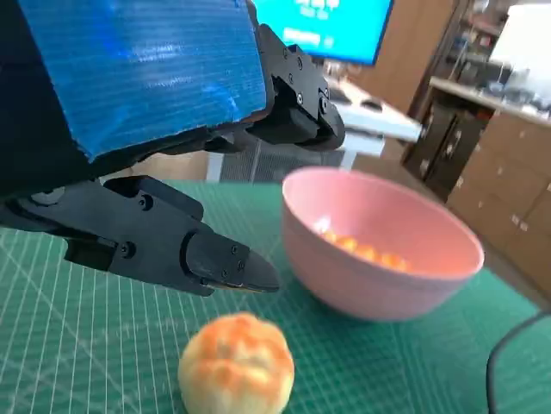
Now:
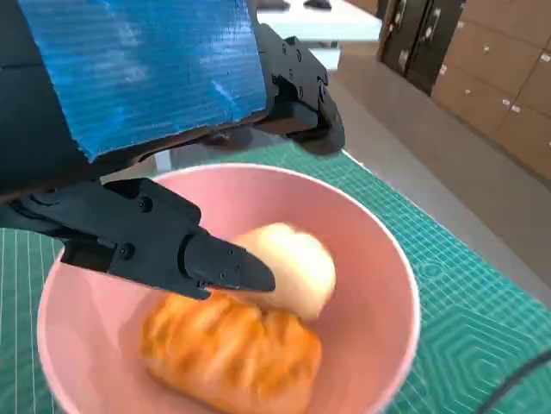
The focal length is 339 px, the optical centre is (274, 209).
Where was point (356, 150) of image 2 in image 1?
hidden
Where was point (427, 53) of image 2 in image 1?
[446, 167]
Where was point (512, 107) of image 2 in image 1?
[520, 226]
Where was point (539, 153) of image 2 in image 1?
[544, 271]
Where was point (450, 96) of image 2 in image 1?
[464, 206]
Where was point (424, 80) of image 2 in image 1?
[442, 189]
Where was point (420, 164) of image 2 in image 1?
hidden
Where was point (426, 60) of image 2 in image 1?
[445, 172]
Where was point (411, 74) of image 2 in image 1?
[429, 181]
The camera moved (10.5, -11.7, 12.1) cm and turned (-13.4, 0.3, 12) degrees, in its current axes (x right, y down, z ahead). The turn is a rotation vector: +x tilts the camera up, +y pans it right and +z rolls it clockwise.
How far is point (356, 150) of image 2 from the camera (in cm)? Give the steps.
In image 1: hidden, so can't triangulate
Estimated depth ≈ 176.7 cm
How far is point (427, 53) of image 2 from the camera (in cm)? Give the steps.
In image 1: (446, 167)
Lens distortion: small
Corrected for the turn = (446, 167) rotated by (13.4, -0.3, -12) degrees = (434, 45)
Shift in y = 45 − 53 = -8 px, too small to triangulate
Estimated depth ≈ 239.6 cm
